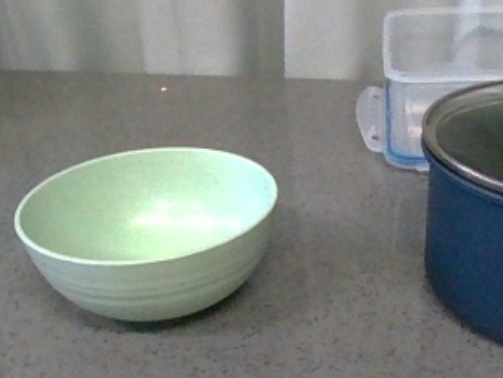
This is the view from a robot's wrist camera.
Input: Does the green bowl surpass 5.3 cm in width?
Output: Yes
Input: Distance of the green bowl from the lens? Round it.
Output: The z-distance from the camera to the green bowl is 43 cm.
